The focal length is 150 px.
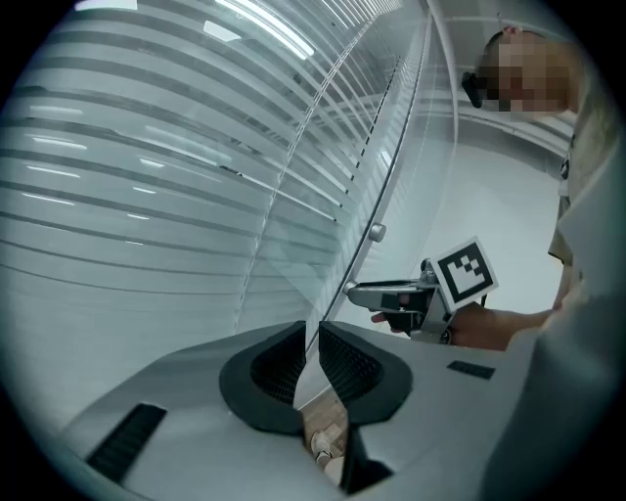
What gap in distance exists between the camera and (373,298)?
0.625ft

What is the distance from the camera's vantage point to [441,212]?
105.9cm

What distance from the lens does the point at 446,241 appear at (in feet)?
3.451

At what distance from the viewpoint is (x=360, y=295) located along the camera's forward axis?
0.200 metres

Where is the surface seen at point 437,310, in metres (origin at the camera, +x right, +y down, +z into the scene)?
(0.154, 0.075, 0.142)

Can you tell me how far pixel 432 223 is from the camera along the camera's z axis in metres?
1.067

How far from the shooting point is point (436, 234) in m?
1.076

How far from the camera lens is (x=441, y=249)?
1.065 meters

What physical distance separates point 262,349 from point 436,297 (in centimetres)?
18.9

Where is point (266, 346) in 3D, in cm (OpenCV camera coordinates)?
(-2.3, 4.9, 6.6)

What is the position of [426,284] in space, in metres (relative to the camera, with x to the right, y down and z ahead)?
(0.142, 0.042, 0.154)

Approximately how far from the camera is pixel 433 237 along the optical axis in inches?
42.70

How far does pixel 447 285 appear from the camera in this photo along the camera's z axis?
131 mm
